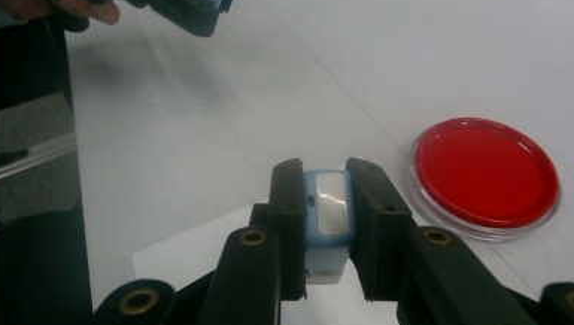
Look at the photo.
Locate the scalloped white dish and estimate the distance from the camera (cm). This image doesn't seem to have a scalloped white dish in it.
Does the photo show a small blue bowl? no
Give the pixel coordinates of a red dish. x=485, y=172
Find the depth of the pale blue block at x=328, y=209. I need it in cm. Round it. 9 centimetres
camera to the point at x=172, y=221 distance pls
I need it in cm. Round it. 19 centimetres
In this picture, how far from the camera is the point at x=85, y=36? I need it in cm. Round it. 33 centimetres
